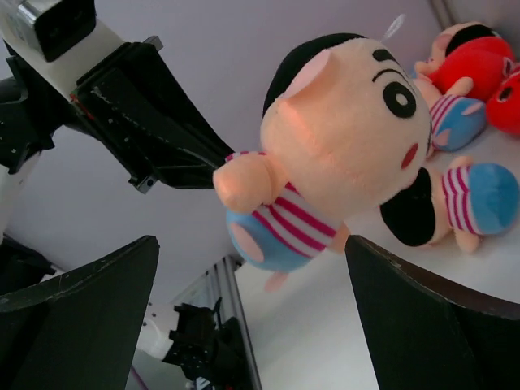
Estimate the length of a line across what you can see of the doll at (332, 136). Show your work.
Real span ≈ 13.2 cm
Endpoints: (232, 238), (400, 67)
Span in pixels = √((400 − 232)² + (238 − 67)²) = 240 px
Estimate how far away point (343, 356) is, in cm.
43.5
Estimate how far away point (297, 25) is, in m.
0.63
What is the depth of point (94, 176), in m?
0.66
